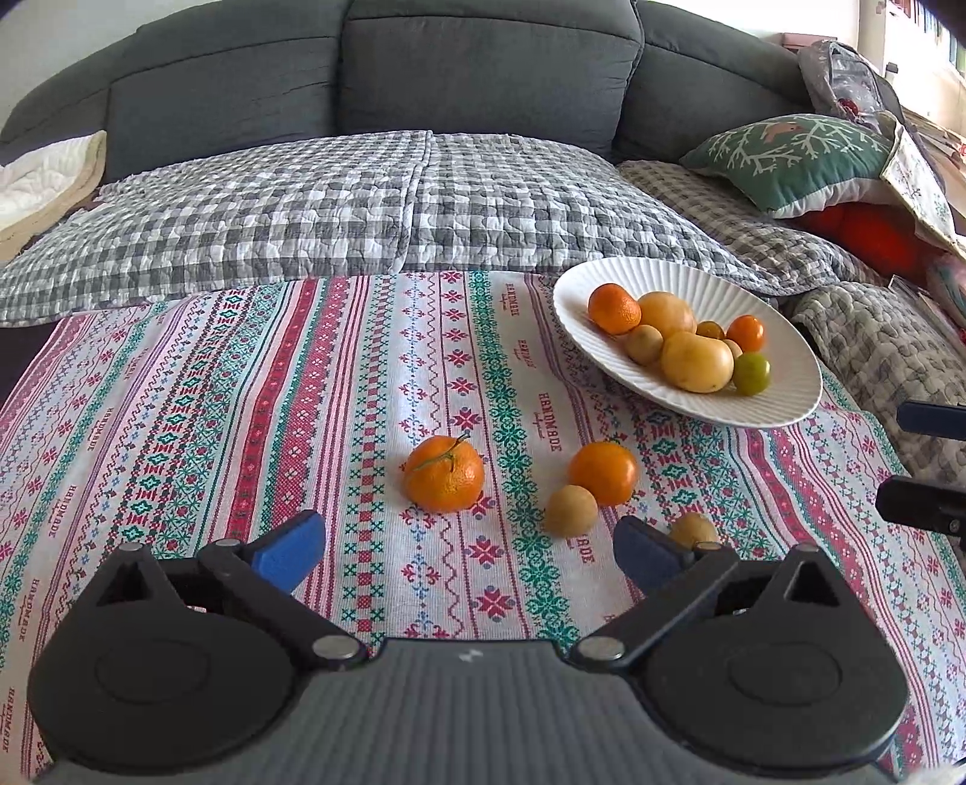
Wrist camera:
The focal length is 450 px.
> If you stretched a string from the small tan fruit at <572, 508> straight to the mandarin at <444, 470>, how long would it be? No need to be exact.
62 millimeters
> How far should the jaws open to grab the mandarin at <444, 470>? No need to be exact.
38 millimeters
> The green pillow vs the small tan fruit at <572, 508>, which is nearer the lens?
the small tan fruit
